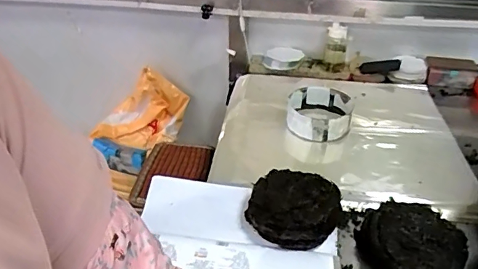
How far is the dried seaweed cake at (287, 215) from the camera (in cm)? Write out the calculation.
Edge pixels: (244, 211), (342, 210)
Real span ~ 23.0 cm
Span in the image = sqrt((342 - 244)**2 + (211 - 210)**2) = 98 px
Focal length ~ 440 px
Distance from the camera = focal length * real span / span in the image = 440 * 23.0 / 98 = 103.3 cm
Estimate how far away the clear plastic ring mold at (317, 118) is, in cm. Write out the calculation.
Edge pixels: (286, 113), (352, 113)
Real span ~ 21.4 cm
Span in the image = 352 - 286 = 66 px
Distance from the camera = focal length * real span / span in the image = 440 * 21.4 / 66 = 142.7 cm
